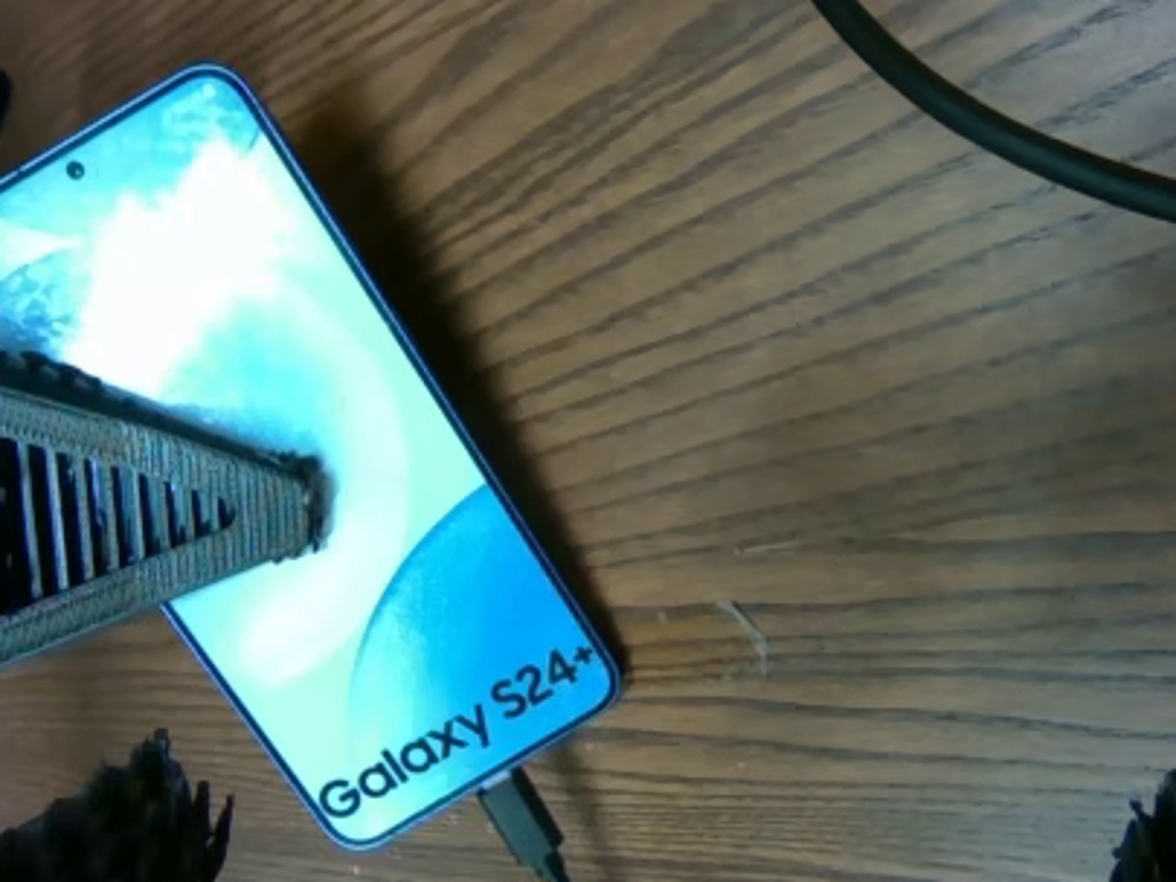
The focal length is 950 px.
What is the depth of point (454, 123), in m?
0.205
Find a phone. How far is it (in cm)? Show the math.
Pixel: (143, 259)
Edge pixels: (63, 147), (473, 787)
Size in the image = sqrt((473 - 63)^2 + (787 - 147)^2) = 760 px
Actual size ≈ 16.0 cm
Depth = focal length * actual size / size in the image = 950 * 16.0 / 760 = 20.0 cm
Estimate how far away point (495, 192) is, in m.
0.204
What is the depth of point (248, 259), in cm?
19.3
